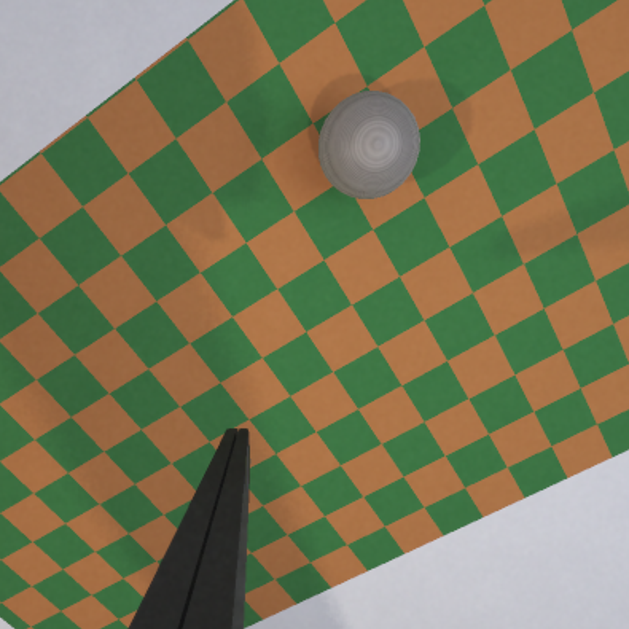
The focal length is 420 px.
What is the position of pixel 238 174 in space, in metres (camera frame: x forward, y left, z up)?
(0.196, 0.037, 0.067)

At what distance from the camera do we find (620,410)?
0.821 feet

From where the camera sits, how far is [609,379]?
243mm

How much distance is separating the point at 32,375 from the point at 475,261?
0.807 feet

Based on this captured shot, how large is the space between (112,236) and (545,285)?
0.223m

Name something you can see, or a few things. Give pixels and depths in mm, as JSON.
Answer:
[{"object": "ball", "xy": [368, 145], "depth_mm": 156}]

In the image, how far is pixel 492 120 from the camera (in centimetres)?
19.5

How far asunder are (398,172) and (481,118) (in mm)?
63

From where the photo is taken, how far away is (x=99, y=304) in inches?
8.38

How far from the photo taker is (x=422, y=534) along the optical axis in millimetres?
274

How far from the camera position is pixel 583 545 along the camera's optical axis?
11.20 inches

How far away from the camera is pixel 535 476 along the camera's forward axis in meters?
0.263

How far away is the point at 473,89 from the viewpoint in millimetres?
191

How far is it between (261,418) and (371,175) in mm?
147

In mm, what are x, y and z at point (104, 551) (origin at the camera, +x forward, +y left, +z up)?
(267, 139, -156)
